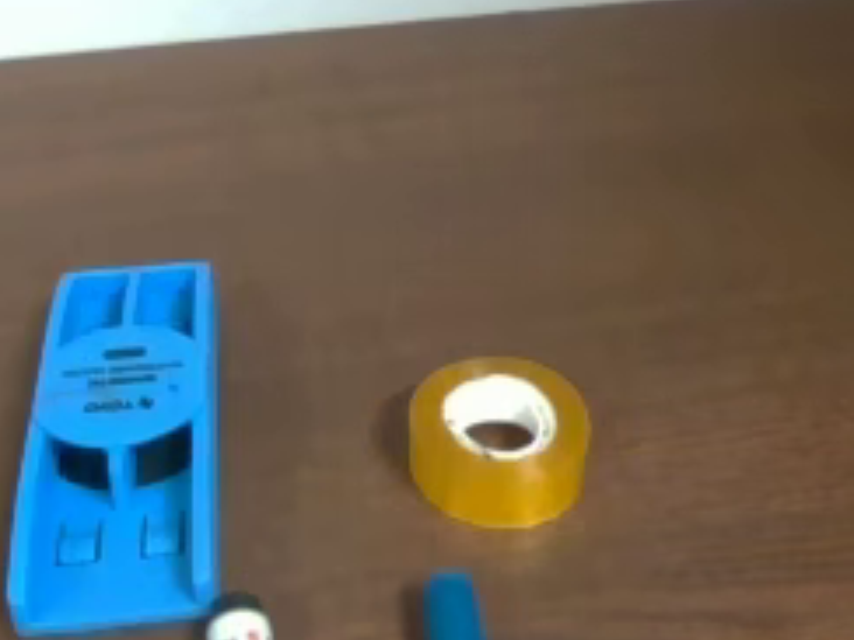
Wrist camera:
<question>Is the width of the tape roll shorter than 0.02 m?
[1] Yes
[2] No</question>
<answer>2</answer>
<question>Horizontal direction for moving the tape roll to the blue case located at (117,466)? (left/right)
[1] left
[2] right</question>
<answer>1</answer>
